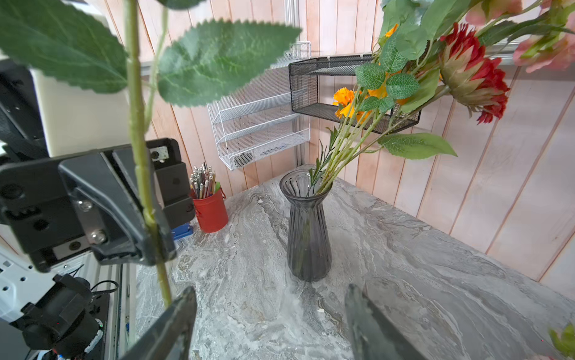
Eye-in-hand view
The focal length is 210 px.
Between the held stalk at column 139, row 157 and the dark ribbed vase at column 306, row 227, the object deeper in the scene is the dark ribbed vase.
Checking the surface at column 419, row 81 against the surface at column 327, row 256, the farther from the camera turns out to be the surface at column 327, row 256.
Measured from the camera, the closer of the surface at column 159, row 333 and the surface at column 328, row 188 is the surface at column 159, row 333.
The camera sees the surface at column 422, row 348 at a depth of 36 cm.
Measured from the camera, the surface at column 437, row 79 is 26 cm away.
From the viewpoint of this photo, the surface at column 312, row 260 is 43 cm away.
